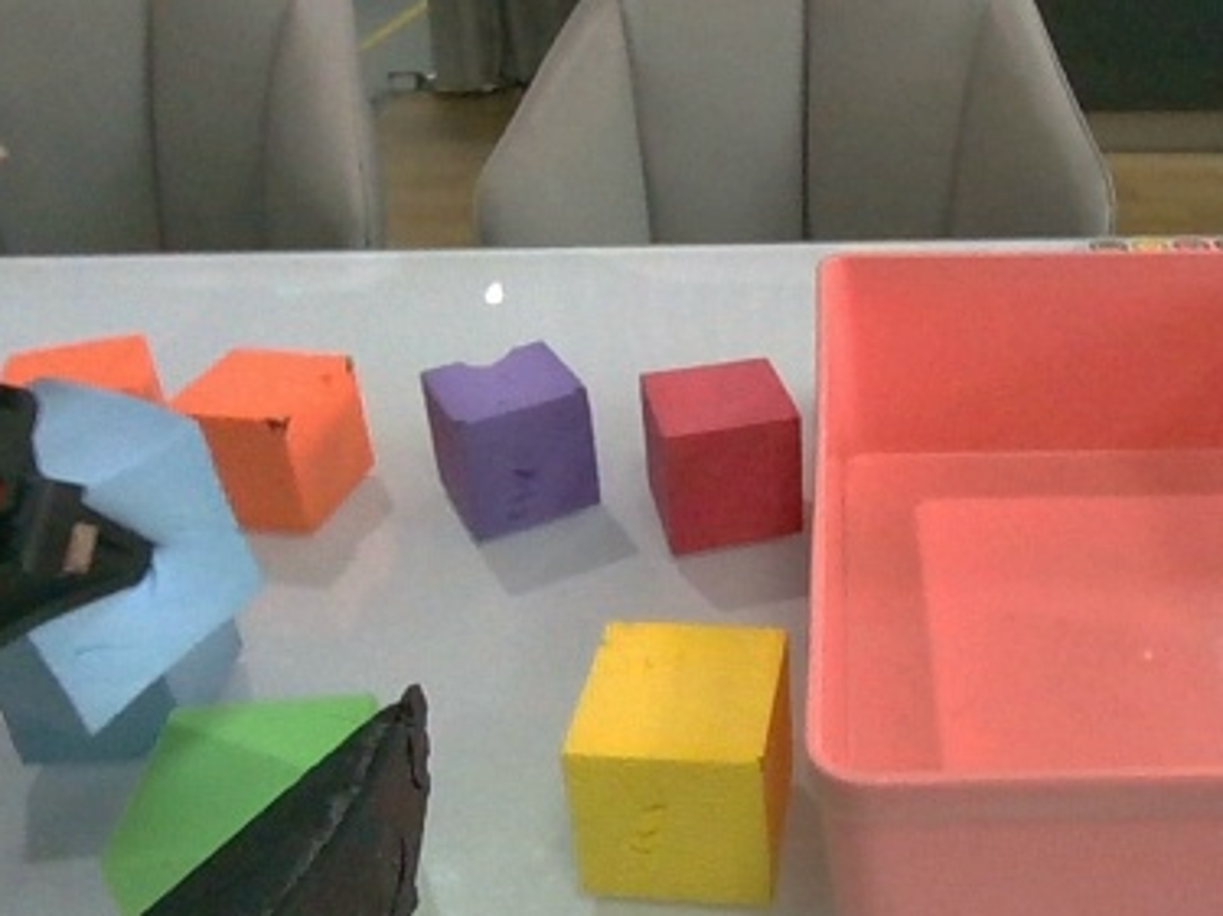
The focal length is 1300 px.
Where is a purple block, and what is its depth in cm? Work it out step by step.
Location: (513, 428)
Edges: (495, 366), (537, 524)
Span in pixels = sqrt((537 - 495)^2 + (524 - 366)^2) = 163 px
Actual span ≈ 7.3 cm
Depth = focal length * actual span / span in pixels = 1300 * 7.3 / 163 = 58.2 cm
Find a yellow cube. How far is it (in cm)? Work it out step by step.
Location: (679, 738)
Edges: (676, 624), (676, 898)
Span in pixels = 898 - 624 = 274 px
Actual span ≈ 8.5 cm
Depth = focal length * actual span / span in pixels = 1300 * 8.5 / 274 = 40.3 cm
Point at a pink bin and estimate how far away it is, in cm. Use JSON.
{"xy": [1192, 562], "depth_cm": 55.6}
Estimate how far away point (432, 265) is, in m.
0.867
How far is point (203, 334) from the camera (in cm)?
78.6
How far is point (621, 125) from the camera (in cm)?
103.9
